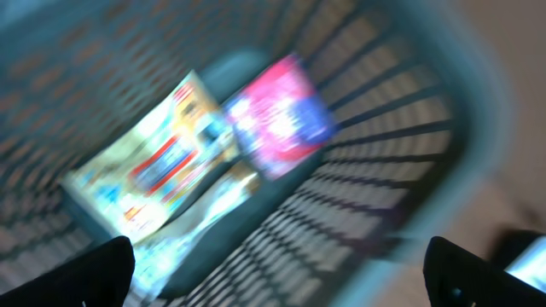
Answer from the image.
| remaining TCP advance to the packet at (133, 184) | 9.1 inches. |
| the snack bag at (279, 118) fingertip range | 11.5 inches. |
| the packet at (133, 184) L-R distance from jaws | Left by 7.2 inches. |
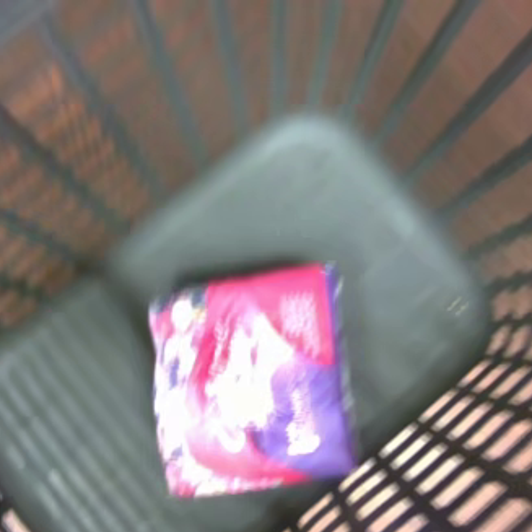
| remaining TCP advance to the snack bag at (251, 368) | 8.5 inches. |
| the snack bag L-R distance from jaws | Left by 0.3 inches. |
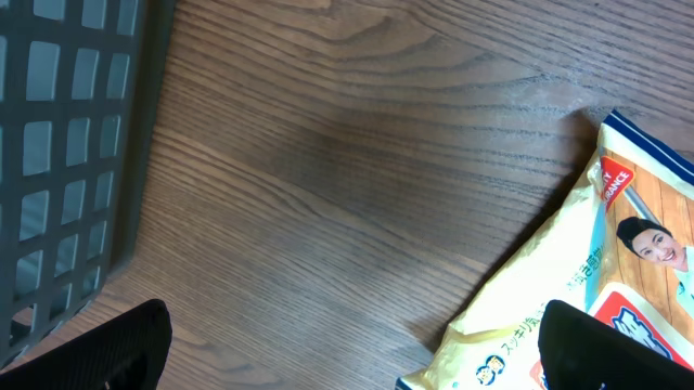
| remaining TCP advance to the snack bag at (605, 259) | 3.1 inches. |
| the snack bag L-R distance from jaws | Right by 5.3 inches. |
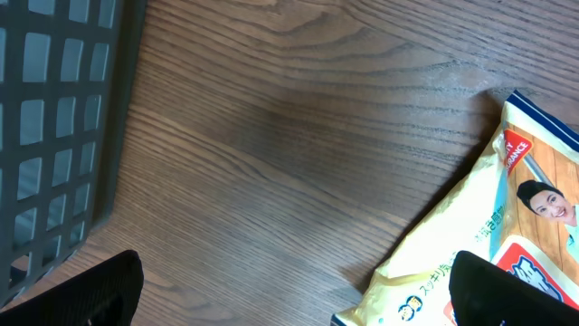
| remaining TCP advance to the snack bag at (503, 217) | 3.2 inches. |
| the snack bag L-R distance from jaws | Right by 5.3 inches. |
